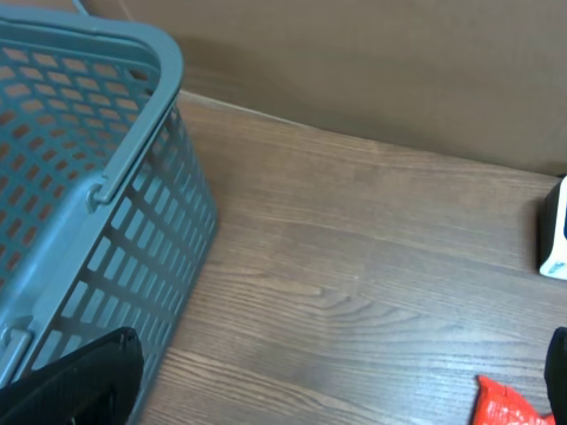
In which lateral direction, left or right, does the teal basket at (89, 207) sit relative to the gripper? left
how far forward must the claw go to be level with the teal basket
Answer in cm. 18.3 cm
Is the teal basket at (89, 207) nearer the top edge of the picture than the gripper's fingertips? yes
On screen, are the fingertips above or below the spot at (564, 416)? above
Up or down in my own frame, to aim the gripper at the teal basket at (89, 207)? down
